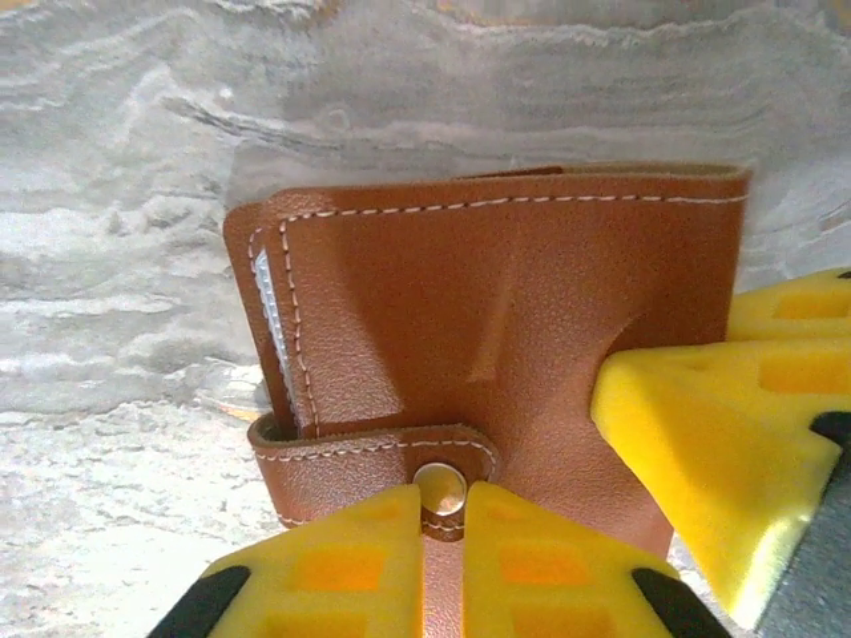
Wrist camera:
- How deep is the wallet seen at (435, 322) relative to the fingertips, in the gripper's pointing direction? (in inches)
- 0.3 inches
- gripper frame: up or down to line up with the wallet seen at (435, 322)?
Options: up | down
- up
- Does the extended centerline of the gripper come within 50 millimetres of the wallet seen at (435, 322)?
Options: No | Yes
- Yes
